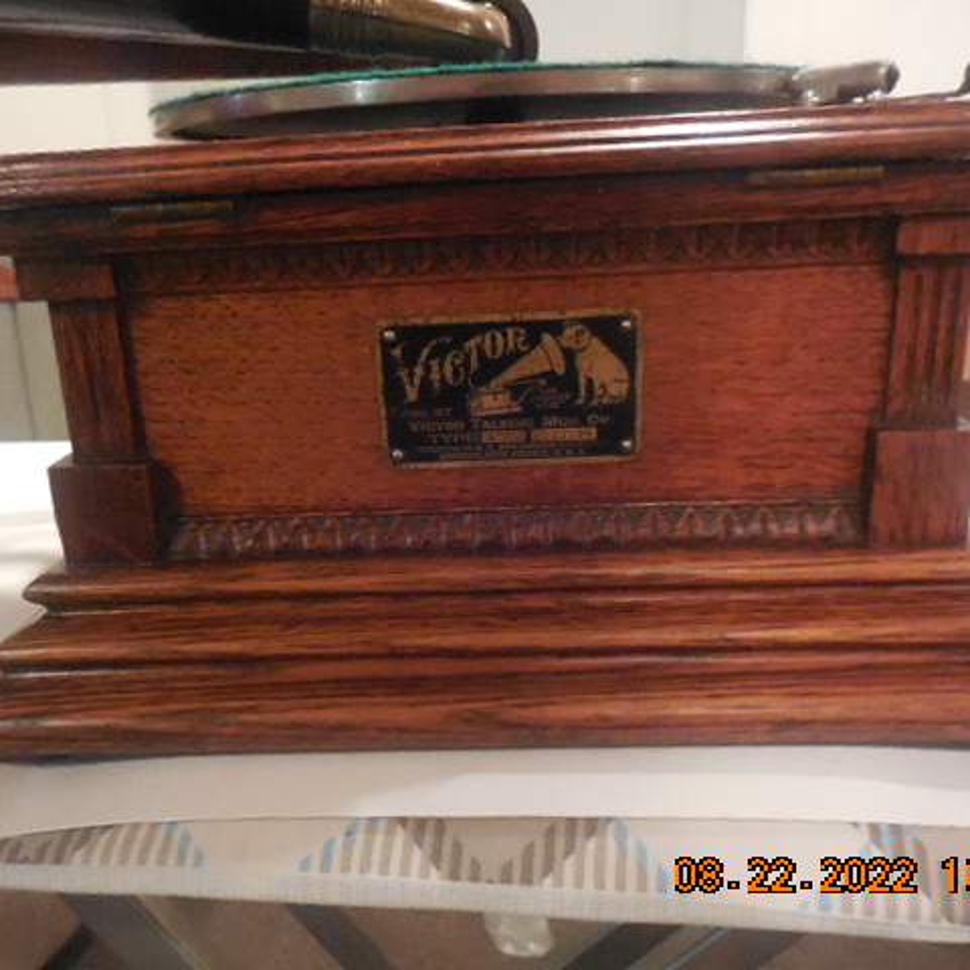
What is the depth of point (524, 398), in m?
0.342
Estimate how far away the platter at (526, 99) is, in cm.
46.9
